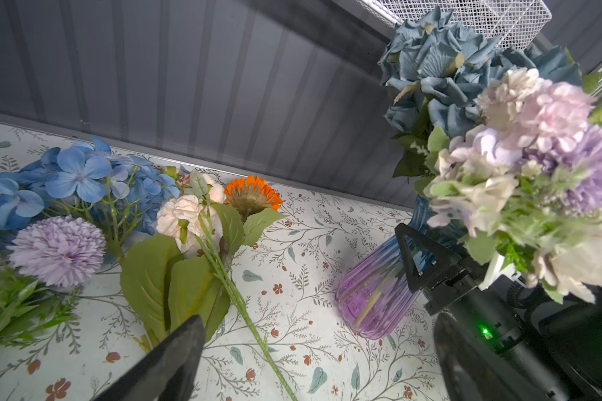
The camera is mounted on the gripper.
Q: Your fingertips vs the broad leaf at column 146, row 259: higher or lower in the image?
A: lower
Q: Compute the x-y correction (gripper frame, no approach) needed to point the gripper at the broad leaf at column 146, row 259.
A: 19.4 centimetres left; 9.3 centimetres down
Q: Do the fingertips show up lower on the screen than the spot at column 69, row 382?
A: no
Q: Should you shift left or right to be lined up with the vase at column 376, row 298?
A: right
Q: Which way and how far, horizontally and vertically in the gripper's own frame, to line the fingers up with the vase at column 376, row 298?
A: 8.7 centimetres right; 18.6 centimetres down
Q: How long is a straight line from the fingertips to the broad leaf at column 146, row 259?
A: roughly 26.0 centimetres
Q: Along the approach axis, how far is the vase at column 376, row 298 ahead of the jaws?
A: roughly 17.2 centimetres
